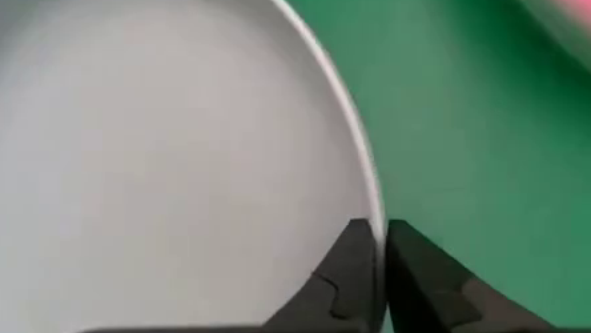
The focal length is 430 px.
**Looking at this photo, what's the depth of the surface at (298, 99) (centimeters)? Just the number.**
12

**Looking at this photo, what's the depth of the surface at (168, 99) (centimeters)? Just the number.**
14

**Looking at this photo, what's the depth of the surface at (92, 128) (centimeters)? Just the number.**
14

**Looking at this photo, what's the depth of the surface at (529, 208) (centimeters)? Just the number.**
18

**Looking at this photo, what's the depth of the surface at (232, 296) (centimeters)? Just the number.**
13

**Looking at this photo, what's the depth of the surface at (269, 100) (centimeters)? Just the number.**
13

